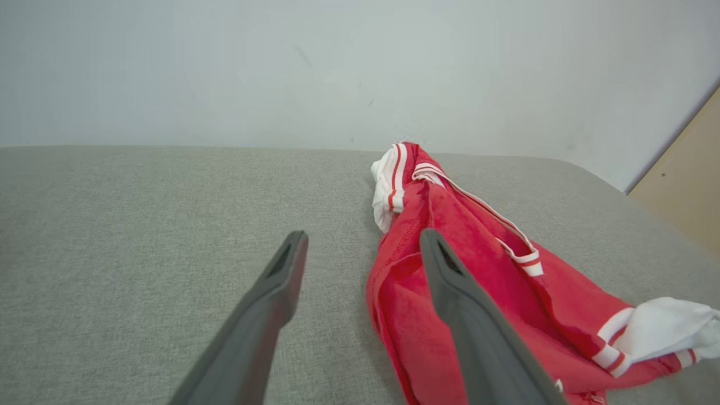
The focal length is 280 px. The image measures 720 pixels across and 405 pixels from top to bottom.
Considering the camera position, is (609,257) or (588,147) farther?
(588,147)

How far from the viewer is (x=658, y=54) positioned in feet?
2.623

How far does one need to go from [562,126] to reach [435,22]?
22.74 inches

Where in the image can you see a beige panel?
[691, 169]

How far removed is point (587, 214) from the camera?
365 millimetres

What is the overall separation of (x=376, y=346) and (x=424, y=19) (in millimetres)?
599

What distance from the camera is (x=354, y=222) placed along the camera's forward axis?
0.891 feet

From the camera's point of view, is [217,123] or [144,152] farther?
[217,123]

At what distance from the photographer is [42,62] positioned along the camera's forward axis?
41.4cm

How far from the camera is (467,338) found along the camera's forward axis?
68 millimetres

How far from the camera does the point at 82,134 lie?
1.637ft

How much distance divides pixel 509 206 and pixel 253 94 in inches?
19.13

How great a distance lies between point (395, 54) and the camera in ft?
1.894

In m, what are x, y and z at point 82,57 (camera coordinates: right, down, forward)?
(-0.454, -0.236, 0.427)

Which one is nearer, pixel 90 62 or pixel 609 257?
pixel 609 257

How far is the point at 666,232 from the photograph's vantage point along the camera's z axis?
393mm

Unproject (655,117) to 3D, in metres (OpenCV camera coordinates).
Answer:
(1.061, -0.306, 0.973)

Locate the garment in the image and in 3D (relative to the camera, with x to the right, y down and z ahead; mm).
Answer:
(524,295), at (113, 65, 198)

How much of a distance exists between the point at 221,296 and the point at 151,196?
5.49 inches
